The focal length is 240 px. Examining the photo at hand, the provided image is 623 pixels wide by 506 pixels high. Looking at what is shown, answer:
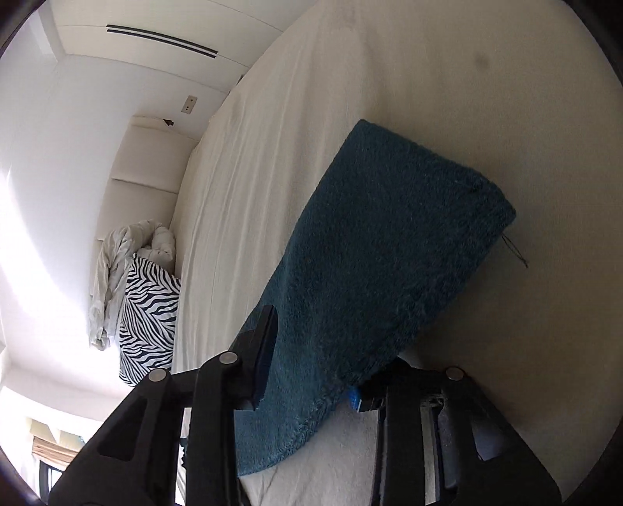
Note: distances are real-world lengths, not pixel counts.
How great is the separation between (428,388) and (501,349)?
30 mm

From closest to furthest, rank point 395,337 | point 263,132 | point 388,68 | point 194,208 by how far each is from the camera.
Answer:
point 395,337 < point 388,68 < point 263,132 < point 194,208

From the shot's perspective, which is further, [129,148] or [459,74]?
[129,148]

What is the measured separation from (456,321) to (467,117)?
0.094 meters

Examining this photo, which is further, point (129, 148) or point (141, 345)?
point (129, 148)

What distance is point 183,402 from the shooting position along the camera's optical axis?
0.203 feet

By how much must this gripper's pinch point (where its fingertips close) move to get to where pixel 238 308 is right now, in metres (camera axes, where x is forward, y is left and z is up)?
(0.110, 0.073, -0.018)

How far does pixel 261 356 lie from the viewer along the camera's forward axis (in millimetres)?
81

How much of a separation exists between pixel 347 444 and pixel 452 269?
3.95 inches

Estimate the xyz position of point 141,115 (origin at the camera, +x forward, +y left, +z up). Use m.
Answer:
(1.368, 1.341, 1.126)

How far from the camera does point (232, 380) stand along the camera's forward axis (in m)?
0.070

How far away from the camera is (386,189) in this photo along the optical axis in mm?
103

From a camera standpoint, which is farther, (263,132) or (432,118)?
(263,132)

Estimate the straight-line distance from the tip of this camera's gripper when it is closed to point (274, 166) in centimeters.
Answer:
17.3

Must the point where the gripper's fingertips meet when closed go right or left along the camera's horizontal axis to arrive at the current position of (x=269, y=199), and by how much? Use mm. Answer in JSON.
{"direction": "left", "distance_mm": 39}

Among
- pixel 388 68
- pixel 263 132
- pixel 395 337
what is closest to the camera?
pixel 395 337

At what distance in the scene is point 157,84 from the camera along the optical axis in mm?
1367

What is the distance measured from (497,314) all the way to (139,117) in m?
2.214

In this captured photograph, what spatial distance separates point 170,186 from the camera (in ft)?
4.972

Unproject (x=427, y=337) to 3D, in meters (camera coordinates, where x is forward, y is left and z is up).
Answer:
(0.087, -0.049, -0.034)

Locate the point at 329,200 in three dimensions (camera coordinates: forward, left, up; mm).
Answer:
(127, -11, 29)

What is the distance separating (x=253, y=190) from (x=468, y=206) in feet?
0.787

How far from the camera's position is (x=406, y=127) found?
11.6 cm

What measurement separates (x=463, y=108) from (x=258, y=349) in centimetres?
14.4

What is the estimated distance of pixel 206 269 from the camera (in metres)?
0.373

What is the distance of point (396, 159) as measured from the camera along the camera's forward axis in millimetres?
104

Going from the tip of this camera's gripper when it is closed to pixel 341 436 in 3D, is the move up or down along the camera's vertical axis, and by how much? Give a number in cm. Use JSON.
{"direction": "down", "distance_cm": 5.9}
